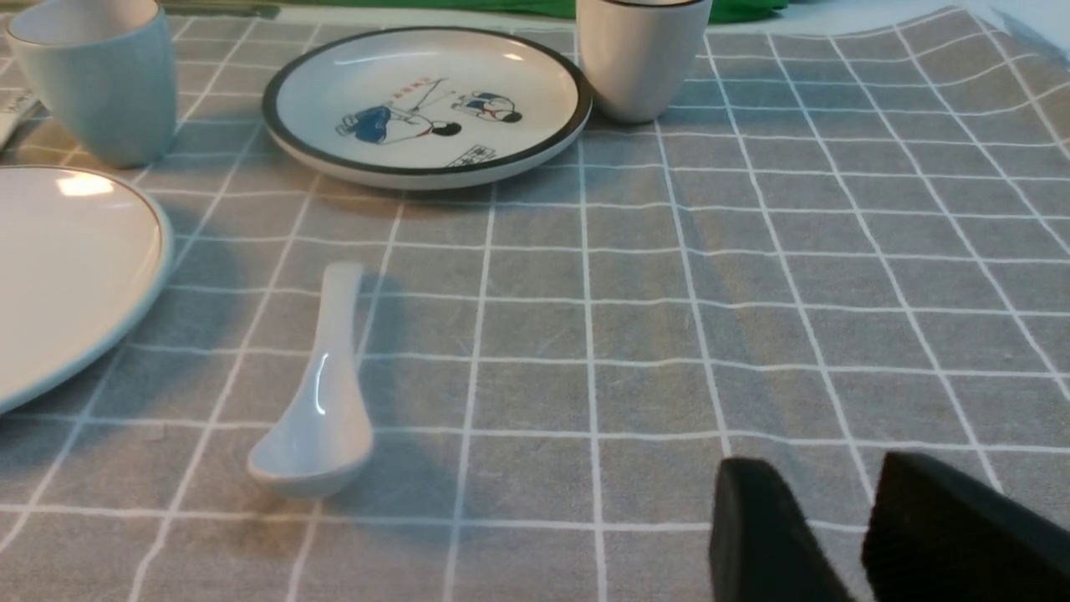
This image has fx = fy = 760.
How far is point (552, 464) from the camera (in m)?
0.283
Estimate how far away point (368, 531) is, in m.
0.259
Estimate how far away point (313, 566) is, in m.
0.249
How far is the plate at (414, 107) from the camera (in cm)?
43.3
